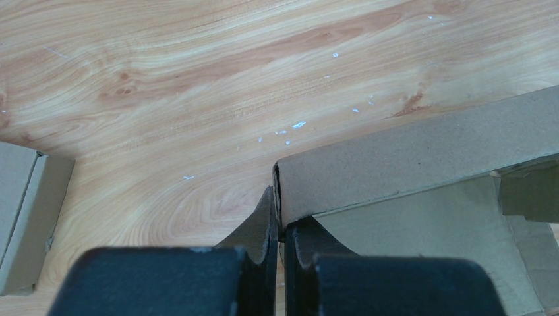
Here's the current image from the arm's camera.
How far is pixel (22,62) from me, looking through this camera, in cm?
=> 20.0
From this vantage point, how far off is pixel (15,119), in cm?
=> 19.5
How far away from the viewer does pixel (358,91) sit, in cm?
=> 18.6
What's the depth of pixel (372,195) in this frame, in cm?
=> 8.9
What distance is pixel (405,205) from the camera at, in cm?
=> 17.4
i need the depth for pixel (14,187)
In cm, please.
=> 16.3
